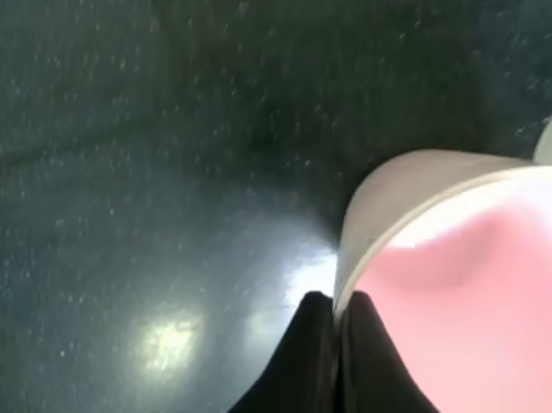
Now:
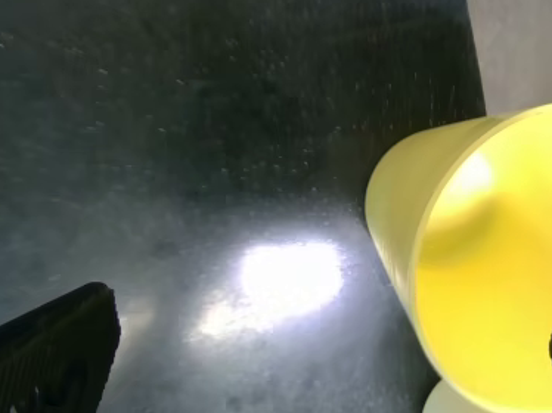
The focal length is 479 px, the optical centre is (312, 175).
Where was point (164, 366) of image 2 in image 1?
out of view
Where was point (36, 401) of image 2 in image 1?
on the gripper
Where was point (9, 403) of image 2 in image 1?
on the gripper
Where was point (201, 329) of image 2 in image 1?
out of view
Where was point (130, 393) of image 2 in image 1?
out of view
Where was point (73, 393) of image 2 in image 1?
on the gripper
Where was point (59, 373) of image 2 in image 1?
on the gripper
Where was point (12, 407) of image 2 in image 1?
on the gripper
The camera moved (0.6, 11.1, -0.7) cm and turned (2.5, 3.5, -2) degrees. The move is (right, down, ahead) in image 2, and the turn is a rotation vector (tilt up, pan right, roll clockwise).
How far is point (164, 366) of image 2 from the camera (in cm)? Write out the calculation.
Same point in image 1: out of view, so can't triangulate
Depth by eye ≈ 20.2 cm
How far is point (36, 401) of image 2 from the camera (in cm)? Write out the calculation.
Same point in image 1: it moves with the camera, so can't triangulate
Depth by eye ≈ 7.5 cm
